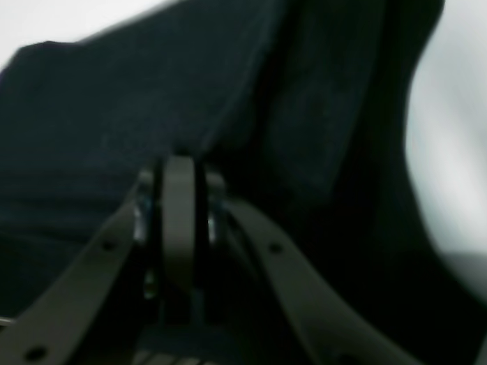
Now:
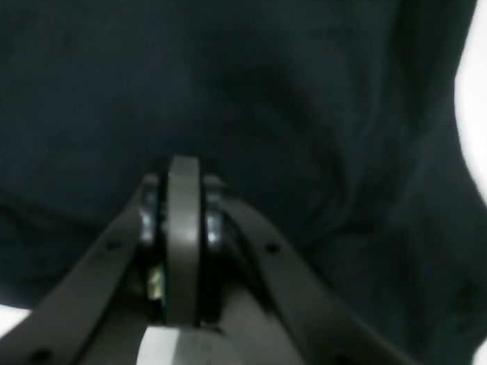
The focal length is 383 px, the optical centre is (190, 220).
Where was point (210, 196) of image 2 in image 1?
on the gripper
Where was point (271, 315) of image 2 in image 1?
on the gripper
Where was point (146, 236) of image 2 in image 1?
on the gripper
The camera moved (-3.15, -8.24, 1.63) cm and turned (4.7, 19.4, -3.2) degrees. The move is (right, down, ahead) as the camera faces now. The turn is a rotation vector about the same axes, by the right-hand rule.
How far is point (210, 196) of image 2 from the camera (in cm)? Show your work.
In image 1: it moves with the camera, so can't triangulate
Depth by eye ~ 10.0 cm
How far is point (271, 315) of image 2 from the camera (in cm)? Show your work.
In image 1: it moves with the camera, so can't triangulate
Depth by eye ~ 6.9 cm
